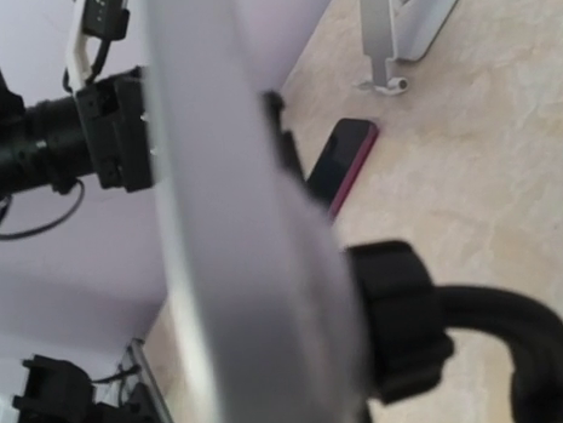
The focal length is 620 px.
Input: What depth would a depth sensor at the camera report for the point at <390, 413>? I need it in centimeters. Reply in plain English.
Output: The depth is 37.5 cm.
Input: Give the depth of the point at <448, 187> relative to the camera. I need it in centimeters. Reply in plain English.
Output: I'd estimate 43.1 cm.
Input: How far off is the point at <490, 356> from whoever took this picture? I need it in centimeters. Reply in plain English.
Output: That's 33.0 cm.
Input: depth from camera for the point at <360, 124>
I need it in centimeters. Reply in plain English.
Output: Depth: 55.8 cm.
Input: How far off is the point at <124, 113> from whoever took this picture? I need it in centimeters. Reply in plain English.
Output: About 35.3 cm from the camera.
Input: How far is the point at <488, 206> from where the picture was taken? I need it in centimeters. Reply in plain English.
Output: Approximately 38.8 cm.
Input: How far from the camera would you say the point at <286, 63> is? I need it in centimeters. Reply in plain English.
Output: Looks like 85.7 cm.
